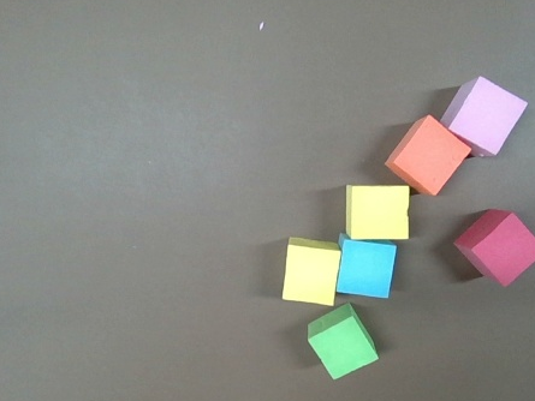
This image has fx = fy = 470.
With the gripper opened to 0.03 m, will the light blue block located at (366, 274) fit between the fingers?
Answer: No.
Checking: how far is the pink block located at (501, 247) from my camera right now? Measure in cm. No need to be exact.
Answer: Looks like 51 cm.
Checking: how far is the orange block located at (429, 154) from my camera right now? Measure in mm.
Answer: 499 mm, roughly.
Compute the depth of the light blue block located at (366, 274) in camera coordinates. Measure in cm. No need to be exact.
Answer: It's roughly 52 cm from the lens.
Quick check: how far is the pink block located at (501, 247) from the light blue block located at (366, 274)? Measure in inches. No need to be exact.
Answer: Looks like 6 in.
